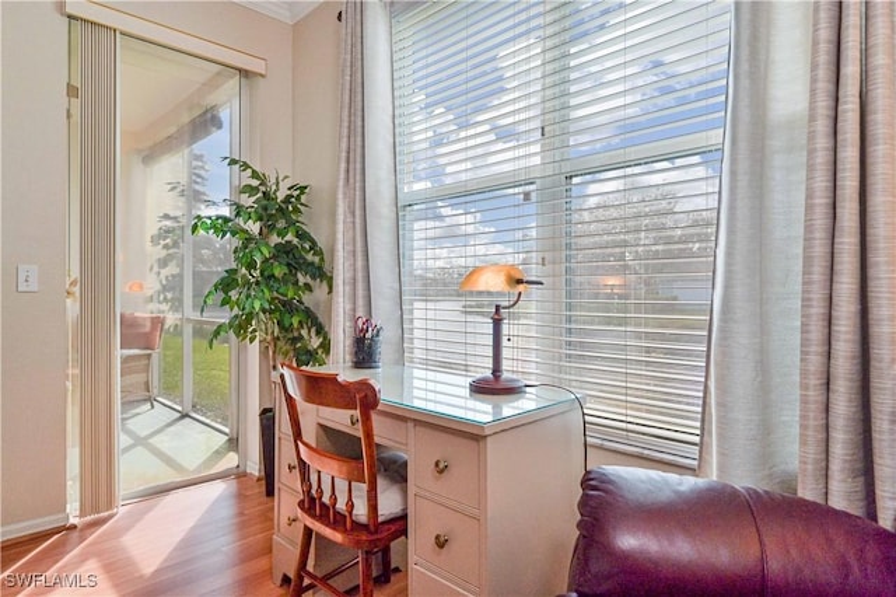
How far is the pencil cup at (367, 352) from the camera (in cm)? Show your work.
Edges: (363, 336), (363, 368)
Real size ≈ 13.0 cm
Size in the image = 368 - 336 = 32 px
Focal length ≈ 500 px
Distance from the camera = focal length × real size / size in the image = 500 × 13.0 / 32 = 203.1 cm
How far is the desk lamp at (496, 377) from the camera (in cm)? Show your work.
Edges: (500, 263), (500, 395)
Real size ≈ 40.2 cm
Size in the image = 395 - 263 = 132 px
Distance from the camera = focal length × real size / size in the image = 500 × 40.2 / 132 = 152.3 cm
